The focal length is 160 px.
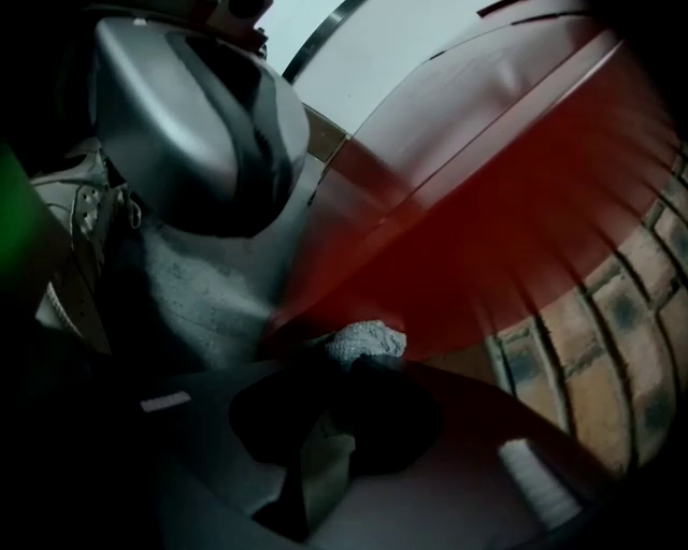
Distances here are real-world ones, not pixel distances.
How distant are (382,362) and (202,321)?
0.499 feet

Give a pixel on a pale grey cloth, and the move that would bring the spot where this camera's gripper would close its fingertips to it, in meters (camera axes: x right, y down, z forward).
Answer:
(366,342), offset (0.020, -0.011, -0.012)

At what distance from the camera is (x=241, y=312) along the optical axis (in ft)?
0.483

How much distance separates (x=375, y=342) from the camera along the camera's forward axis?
0.321 ft

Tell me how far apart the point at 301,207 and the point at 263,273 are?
194 mm

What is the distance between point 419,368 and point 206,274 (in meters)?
0.197

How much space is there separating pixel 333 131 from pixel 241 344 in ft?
2.400

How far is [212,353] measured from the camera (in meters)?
0.109

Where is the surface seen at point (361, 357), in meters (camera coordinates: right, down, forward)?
(0.010, 0.048, 0.088)

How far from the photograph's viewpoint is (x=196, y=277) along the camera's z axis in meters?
0.128

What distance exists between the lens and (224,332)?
0.125m

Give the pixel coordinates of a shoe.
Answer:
(81, 226)

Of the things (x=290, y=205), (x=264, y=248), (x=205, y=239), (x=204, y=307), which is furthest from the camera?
(x=290, y=205)

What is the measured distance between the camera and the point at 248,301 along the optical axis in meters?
0.159

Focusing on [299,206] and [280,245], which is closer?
[280,245]

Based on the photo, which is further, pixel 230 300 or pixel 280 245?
pixel 280 245

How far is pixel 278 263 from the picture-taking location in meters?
0.213

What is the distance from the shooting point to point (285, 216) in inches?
10.90

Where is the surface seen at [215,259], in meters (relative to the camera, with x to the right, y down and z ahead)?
(-0.143, -0.017, 0.152)
